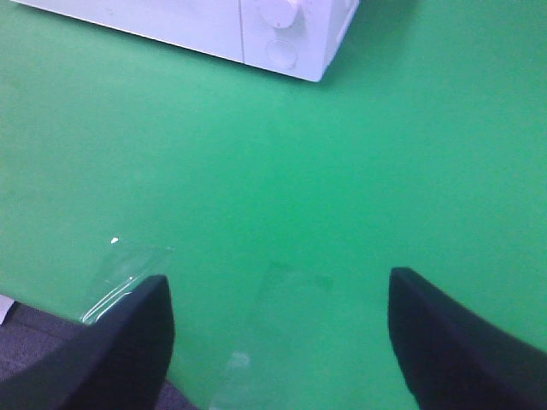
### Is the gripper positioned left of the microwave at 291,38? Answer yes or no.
Yes.

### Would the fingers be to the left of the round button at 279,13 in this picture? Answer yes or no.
Yes.

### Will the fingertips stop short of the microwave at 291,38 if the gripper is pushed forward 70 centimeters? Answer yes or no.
No.

